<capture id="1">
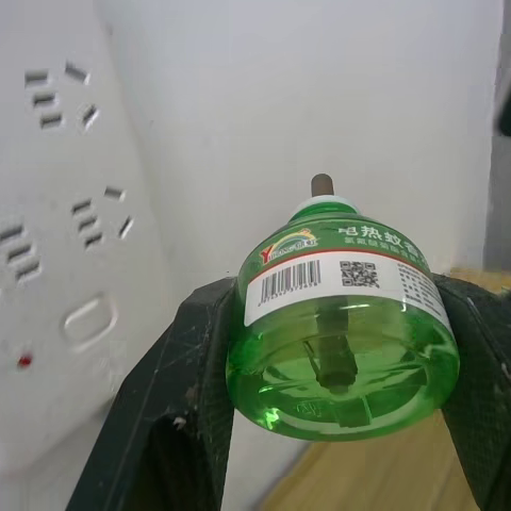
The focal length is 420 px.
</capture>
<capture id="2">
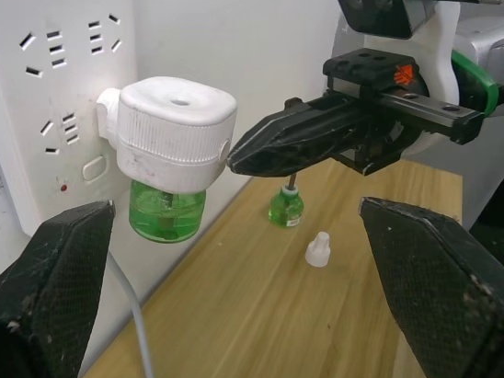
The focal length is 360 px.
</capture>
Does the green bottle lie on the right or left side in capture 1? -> Right.
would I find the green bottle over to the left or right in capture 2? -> Left.
